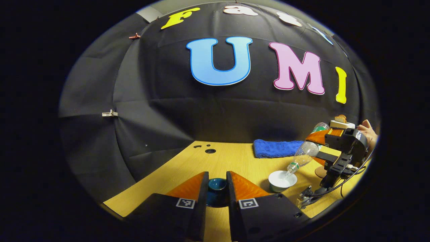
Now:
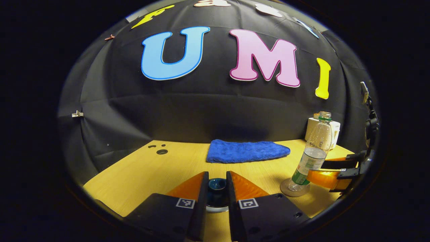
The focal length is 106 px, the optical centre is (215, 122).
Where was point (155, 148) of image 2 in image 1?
[201, 147]
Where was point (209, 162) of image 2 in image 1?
[258, 157]
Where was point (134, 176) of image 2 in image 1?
[194, 174]
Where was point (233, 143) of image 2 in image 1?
[272, 142]
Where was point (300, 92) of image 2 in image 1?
[325, 98]
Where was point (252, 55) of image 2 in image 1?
[289, 67]
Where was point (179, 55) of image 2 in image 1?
[229, 63]
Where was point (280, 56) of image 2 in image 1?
[309, 68]
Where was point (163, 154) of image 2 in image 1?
[213, 153]
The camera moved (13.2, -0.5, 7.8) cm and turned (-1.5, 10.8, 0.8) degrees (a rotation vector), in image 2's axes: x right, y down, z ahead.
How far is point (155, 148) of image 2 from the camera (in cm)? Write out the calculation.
Same point in image 1: (201, 147)
Lens distortion: too large to triangulate
Estimated depth ≈ 48.4 cm
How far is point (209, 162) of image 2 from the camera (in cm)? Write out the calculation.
Same point in image 1: (258, 157)
Lens distortion: too large to triangulate
Estimated depth ≈ 38.1 cm
